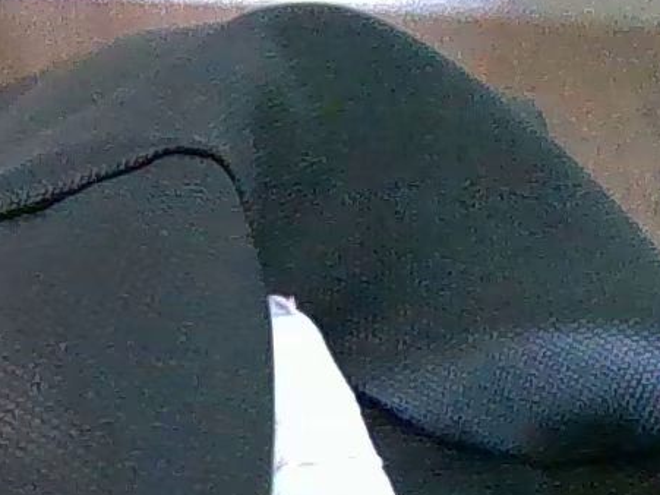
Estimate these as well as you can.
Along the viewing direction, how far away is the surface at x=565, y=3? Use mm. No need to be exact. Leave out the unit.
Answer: 619
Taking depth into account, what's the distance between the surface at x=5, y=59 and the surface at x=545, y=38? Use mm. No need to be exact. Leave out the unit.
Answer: 335
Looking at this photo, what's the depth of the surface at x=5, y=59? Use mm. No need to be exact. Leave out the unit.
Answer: 575
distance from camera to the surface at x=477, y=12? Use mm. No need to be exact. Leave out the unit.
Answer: 623
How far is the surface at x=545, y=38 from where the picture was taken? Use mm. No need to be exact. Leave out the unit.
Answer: 653
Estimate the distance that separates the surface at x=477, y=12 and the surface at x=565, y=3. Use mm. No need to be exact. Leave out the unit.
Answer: 48
